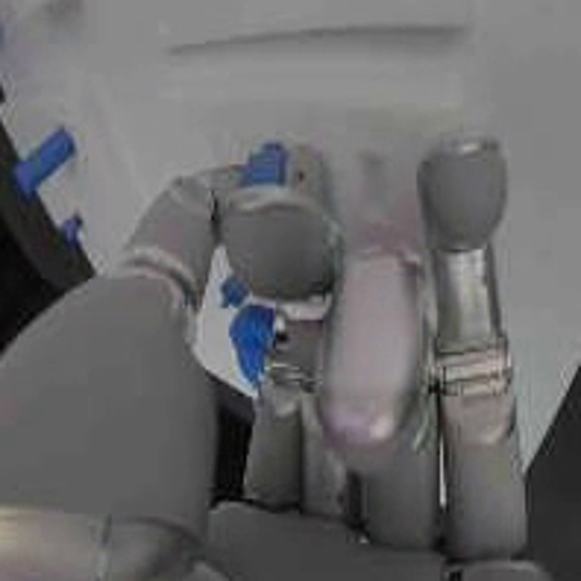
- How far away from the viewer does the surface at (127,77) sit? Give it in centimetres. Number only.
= 16.5
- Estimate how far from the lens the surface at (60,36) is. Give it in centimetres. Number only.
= 17.0
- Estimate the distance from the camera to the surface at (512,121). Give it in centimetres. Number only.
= 10.2
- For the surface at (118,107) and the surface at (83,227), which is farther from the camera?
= surface at (83,227)
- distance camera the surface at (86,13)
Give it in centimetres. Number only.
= 15.1
